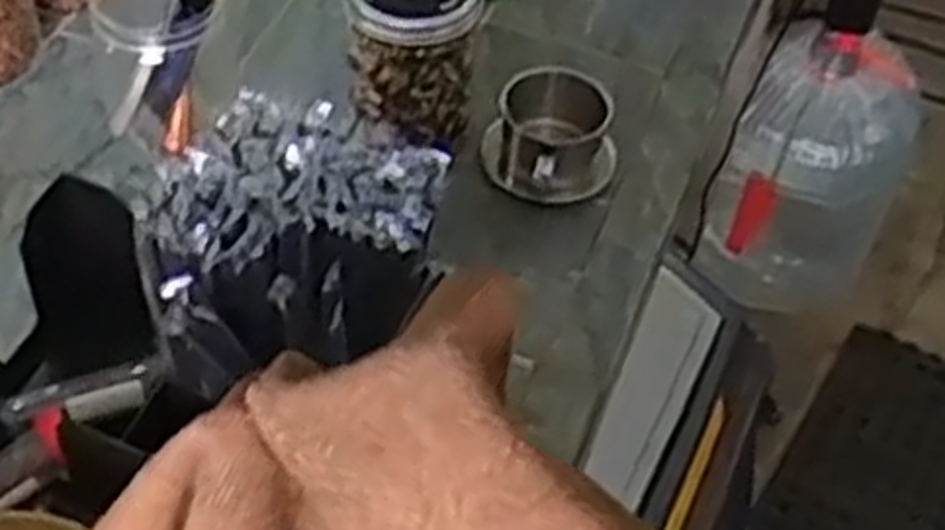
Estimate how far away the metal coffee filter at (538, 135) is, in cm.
89.7
